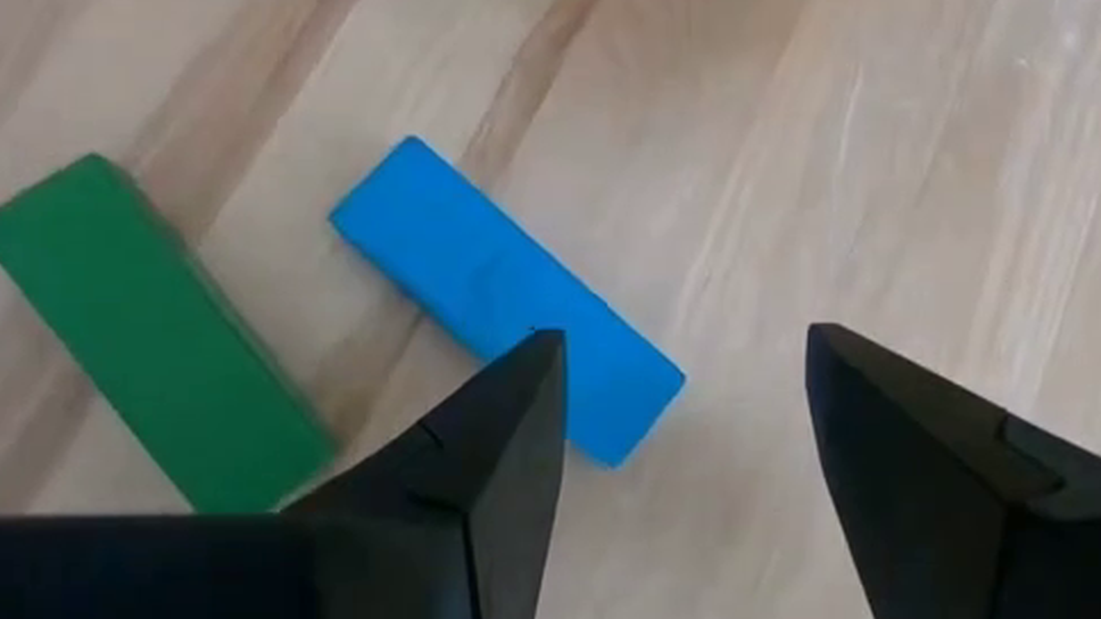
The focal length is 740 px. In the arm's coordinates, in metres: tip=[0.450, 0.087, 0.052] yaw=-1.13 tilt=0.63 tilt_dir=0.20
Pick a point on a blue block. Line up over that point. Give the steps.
Blue block: pixel (506, 296)
Where the gripper would land: (629, 374)
Error right in the picture ≈ -0.025 m
Error up in the picture ≈ 0.014 m
Picture right, in the arm's axes = (cos(yaw), sin(yaw)) = (cos(-1.13), sin(-1.13)) = (0.427, -0.904)
Picture up, in the arm's axes = (-sin(yaw), cos(yaw)) = (0.904, 0.427)
Move = error right × picture right + error up × picture up = -0.025 × (0.427, -0.904) + 0.014 × (0.904, 0.427) = (0.002, 0.029) m
New position = tip + move = (0.450, 0.087) + (0.002, 0.029) = (0.452, 0.116) m
Length of the move = √(0.002² + 0.029²) = 0.029 m
Lined up before moving (within 0.02 m)? 0.029 ≥ 0.02, so no
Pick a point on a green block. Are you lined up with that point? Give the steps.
Green block: pixel (155, 333)
Where the gripper would land: (629, 374)
Error right in the picture ≈ -0.088 m
Error up in the picture ≈ 0.006 m
Picture right, in the arm's axes = (cos(yaw), sin(yaw)) = (cos(-1.13), sin(-1.13)) = (0.427, -0.904)
Picture up, in the arm's axes = (-sin(yaw), cos(yaw)) = (0.904, 0.427)
Move = error right × picture right + error up × picture up = -0.088 × (0.427, -0.904) + 0.006 × (0.904, 0.427) = (-0.032, 0.082) m
New position = tip + move = (0.450, 0.087) + (-0.032, 0.082) = (0.418, 0.169) m
Length of the move = √((-0.032)² + 0.082²) = 0.088 m
Lined up (within 0.02 m)? 0.088 ≥ 0.02, so no
